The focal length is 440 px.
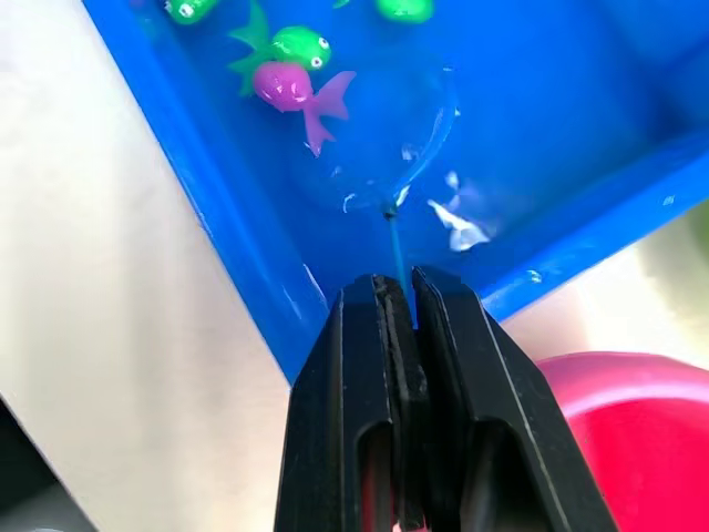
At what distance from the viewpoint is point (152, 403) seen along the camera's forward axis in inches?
6.93

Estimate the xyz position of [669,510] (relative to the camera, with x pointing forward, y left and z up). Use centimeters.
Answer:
(15.4, -11.3, -8.9)

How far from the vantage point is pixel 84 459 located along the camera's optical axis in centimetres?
17.3

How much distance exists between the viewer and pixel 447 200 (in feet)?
0.531

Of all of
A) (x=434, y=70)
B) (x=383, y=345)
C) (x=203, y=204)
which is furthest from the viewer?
(x=434, y=70)

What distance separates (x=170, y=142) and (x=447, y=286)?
91 millimetres

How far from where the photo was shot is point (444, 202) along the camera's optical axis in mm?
161

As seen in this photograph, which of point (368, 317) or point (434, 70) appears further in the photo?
point (434, 70)

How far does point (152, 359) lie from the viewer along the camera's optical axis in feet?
0.583

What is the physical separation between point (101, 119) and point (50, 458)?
0.466ft

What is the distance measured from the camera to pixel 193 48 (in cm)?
16.7

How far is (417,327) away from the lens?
0.074 metres

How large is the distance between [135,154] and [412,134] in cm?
11.8

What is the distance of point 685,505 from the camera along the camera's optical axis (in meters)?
0.150

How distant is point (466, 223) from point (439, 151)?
0.095 feet

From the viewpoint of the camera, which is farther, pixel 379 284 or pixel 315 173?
pixel 315 173

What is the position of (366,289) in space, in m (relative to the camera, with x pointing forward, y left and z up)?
(0.082, -0.002, -0.005)
